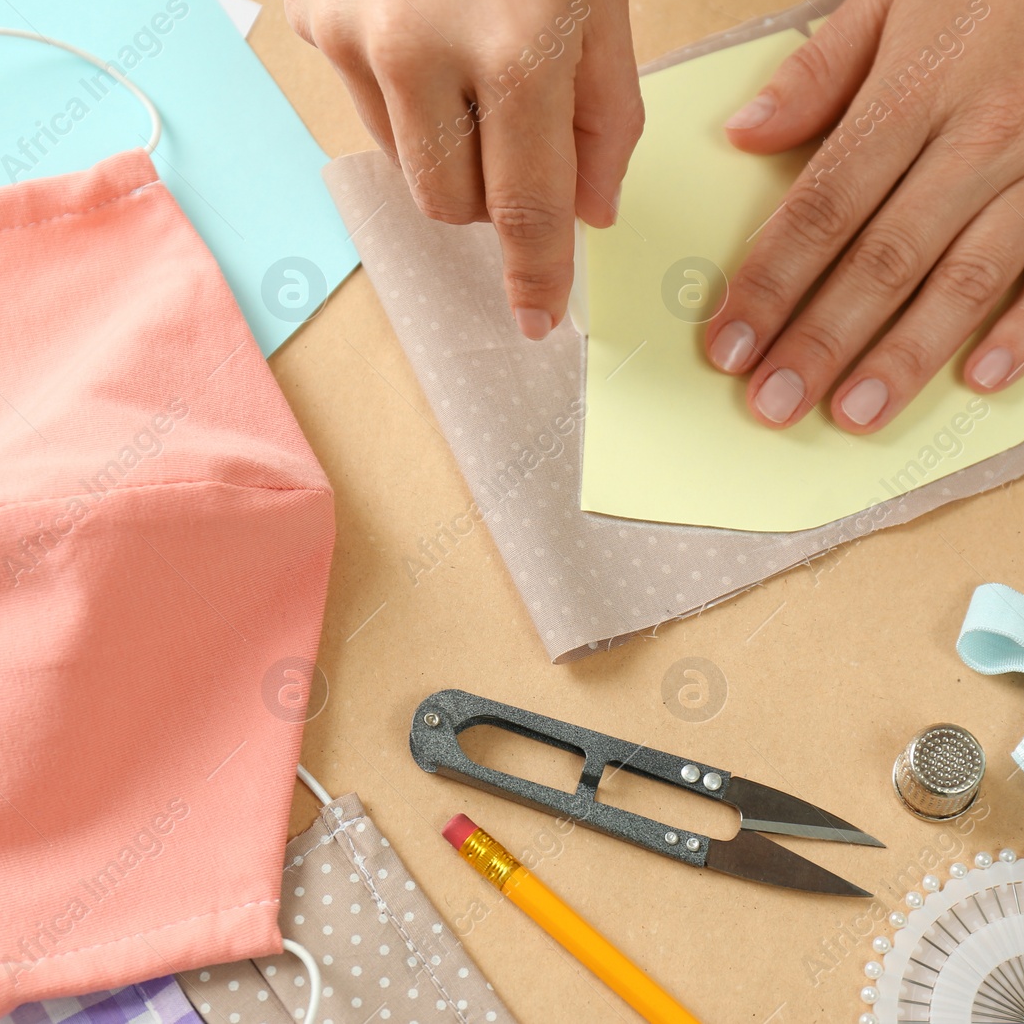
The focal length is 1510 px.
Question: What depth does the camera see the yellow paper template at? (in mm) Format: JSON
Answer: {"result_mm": 340}

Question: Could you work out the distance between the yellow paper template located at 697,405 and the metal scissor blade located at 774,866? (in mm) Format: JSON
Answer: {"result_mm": 101}

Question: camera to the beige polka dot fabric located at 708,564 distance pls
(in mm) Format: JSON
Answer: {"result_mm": 328}

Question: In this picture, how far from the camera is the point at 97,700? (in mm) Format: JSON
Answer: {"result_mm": 302}

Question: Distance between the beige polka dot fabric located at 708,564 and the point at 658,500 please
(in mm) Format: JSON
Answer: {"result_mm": 18}

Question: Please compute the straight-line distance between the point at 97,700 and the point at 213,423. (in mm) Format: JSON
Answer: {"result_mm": 64}

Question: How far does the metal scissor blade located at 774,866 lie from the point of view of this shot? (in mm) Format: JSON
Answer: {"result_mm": 306}

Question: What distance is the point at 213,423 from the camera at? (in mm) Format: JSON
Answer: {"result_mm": 326}

